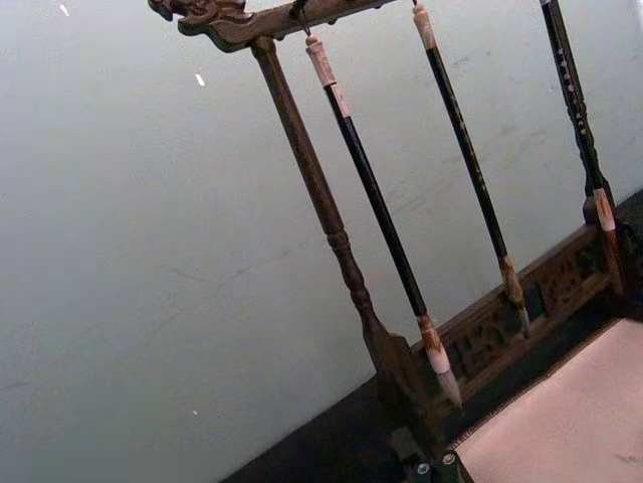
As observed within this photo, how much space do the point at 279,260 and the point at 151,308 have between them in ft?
0.414

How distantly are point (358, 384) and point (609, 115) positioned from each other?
48.0 centimetres

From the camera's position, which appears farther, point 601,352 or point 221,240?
point 221,240

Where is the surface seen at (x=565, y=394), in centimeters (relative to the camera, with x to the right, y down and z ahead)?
(15.5, 10.2, 25.2)

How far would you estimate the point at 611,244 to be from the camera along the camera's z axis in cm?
30.0

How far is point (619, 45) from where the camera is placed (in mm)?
510

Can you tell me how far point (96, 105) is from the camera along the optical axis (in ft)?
1.045

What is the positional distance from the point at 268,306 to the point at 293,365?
0.238 feet

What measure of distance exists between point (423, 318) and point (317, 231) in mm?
180

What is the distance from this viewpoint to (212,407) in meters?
0.394

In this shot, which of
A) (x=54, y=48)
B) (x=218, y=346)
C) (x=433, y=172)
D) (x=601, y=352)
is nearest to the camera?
(x=601, y=352)

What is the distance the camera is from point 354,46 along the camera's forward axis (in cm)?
38.6

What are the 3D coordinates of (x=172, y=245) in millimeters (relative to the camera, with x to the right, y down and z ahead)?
(-136, 9, 357)

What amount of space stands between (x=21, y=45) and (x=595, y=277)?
1.555ft

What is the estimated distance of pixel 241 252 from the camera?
1.249ft

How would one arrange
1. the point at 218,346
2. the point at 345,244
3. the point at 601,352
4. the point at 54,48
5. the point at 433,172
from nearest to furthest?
the point at 345,244 < the point at 601,352 < the point at 54,48 < the point at 218,346 < the point at 433,172

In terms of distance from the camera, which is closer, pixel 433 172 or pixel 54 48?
pixel 54 48

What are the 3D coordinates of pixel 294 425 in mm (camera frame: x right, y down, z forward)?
(-31, 205, 428)

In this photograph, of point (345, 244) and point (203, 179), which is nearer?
point (345, 244)

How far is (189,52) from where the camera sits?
33.6 cm

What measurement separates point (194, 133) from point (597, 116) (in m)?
0.506

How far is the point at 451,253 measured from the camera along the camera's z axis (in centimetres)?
46.7

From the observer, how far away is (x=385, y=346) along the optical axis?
0.826 ft
